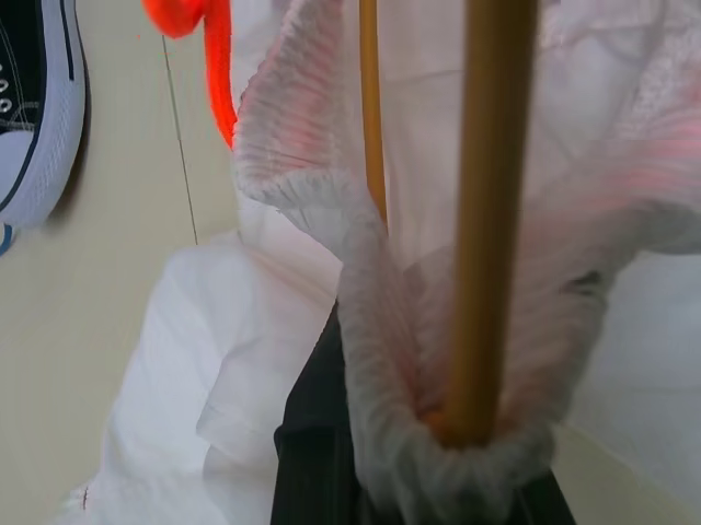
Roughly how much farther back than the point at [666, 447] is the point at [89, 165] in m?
About 0.202 metres
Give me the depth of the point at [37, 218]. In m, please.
About 0.311 metres
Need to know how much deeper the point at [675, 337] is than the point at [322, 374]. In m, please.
About 0.047 metres
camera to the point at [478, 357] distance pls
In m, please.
About 0.071 metres
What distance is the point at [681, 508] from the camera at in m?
About 0.112 metres
